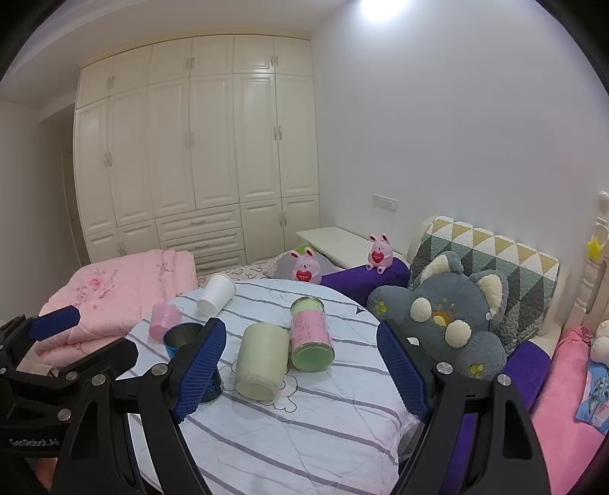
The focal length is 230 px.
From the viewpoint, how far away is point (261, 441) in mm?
227

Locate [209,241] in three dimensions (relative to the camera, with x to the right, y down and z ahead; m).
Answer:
(-0.834, -0.171, 2.025)

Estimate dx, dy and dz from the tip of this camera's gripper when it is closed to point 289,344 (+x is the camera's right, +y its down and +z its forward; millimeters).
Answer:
(-20, 93, 218)

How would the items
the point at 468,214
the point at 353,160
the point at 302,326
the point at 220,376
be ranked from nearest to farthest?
the point at 220,376 → the point at 302,326 → the point at 468,214 → the point at 353,160

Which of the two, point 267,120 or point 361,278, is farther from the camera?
point 267,120

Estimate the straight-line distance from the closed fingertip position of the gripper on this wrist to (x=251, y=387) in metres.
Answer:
0.209

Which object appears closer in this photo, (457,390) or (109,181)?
(457,390)

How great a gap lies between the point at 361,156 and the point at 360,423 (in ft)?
5.452

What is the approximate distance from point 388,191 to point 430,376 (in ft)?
4.889

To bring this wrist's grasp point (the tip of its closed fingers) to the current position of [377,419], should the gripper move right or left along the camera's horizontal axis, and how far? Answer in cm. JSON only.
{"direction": "right", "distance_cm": 10.1}

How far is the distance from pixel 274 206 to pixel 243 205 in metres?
0.298

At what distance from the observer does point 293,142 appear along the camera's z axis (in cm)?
200.2

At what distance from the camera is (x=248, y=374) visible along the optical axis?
27.6 centimetres

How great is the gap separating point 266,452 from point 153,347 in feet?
1.027

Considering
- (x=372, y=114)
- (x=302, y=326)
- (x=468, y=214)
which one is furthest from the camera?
(x=372, y=114)

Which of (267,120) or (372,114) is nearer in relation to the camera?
(372,114)

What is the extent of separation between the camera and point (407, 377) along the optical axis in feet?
0.259

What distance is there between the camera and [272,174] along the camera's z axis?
204.8cm

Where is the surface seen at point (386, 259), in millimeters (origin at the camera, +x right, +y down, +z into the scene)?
(369, -6, 977)

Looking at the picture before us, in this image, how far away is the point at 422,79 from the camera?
858 millimetres

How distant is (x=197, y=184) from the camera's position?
1.824 meters

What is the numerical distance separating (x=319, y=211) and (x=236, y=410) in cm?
220.9

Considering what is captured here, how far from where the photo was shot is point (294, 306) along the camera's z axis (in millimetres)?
442

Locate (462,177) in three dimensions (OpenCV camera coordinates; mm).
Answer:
(758, -393, 869)

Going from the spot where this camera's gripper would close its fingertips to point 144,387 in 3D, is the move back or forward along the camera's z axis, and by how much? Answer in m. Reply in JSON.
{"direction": "back", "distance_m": 0.069}

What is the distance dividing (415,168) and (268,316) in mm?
1146

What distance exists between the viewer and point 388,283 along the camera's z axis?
3.148ft
